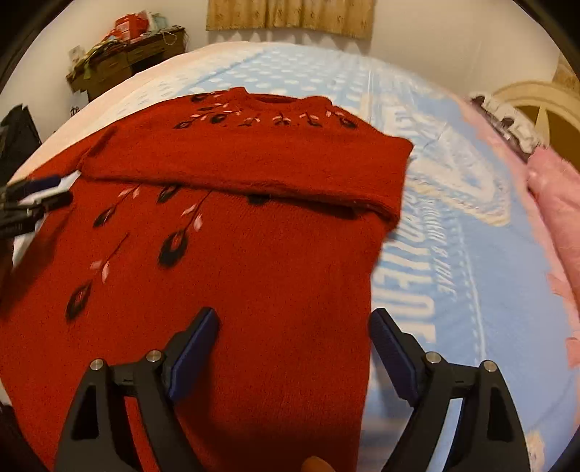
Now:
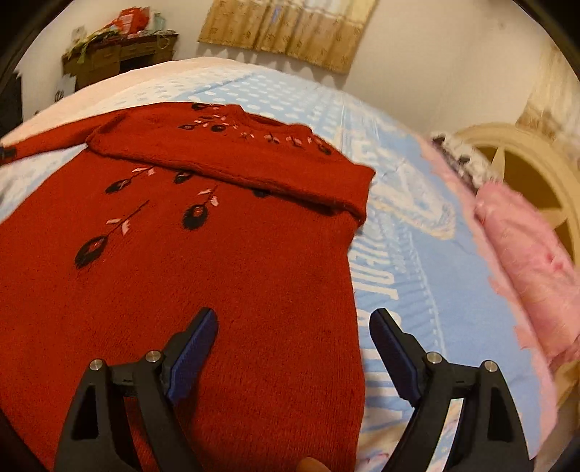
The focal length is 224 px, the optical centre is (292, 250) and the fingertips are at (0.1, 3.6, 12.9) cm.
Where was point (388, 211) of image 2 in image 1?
[432, 196]
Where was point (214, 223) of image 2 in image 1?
[193, 255]
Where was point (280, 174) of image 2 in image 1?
[286, 169]
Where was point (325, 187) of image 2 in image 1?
[344, 181]
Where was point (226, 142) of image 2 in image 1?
[225, 135]
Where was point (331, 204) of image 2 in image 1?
[351, 204]
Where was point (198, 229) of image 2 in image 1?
[174, 267]
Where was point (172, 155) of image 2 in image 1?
[162, 166]
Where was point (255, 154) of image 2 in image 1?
[258, 145]
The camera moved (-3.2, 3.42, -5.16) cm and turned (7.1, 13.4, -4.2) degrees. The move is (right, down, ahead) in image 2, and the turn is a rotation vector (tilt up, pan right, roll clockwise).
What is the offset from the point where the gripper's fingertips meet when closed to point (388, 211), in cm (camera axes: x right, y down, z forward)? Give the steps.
Match in image 1: (432, 196)
Lens distortion: too large to triangulate
Depth by eye ≈ 30.6 cm
Right of the camera ≈ 14.2 cm
Down from the camera ≈ -5.8 cm
From the fingertips = (right, down, depth) - fingertips = (14.2, -5.8, 30.6) - (0.1, 3.6, 12.9) = (14.1, -9.4, 17.7) cm
Would closing now pinch that exact spot? no
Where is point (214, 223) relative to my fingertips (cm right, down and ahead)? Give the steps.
Match in image 1: (193, 255)
Lens distortion: small
Without the rotation = (193, 255) rotated by (-7.1, -13.4, 4.2) degrees = (119, 275)
Parallax in x = 119 - 214 = -95 px
Pixels from centre = 119 - 292 = -173 px
Depth = (focal length × move right - pixels from centre × move ahead) / parallax = (224 × (-3.2) - (-173) × (-5.16)) / (-95) = (-716.8 - 892.68) / (-95) = -1609.48 / (-95) = 16.9 cm
Right of the camera ≈ -6.1 cm
Down from the camera ≈ -2.2 cm
From the fingertips = (right, down, depth) - fingertips = (-6.1, -2.2, 16.9) - (0.1, 3.6, 12.9) = (-6.2, -5.8, 4.0) cm
Would closing now pinch that exact spot? no
